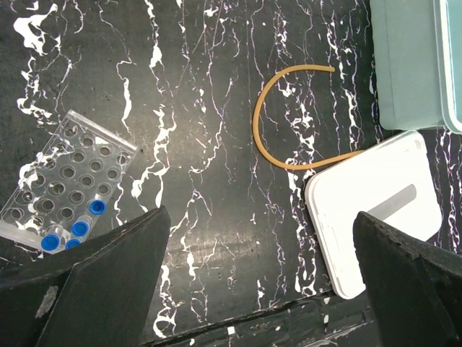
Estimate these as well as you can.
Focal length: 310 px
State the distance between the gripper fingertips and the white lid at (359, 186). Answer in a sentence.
The distance separating the white lid at (359, 186) from the fingertips is 40.3 cm.
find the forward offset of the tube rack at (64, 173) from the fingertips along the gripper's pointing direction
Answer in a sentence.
Looking down the gripper's axis, the fingertips are behind the tube rack at (64, 173) by 12.5 cm.
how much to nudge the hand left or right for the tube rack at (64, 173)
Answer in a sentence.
Lining my fingers up with the tube rack at (64, 173) takes a sideways move of 20.4 cm to the left.
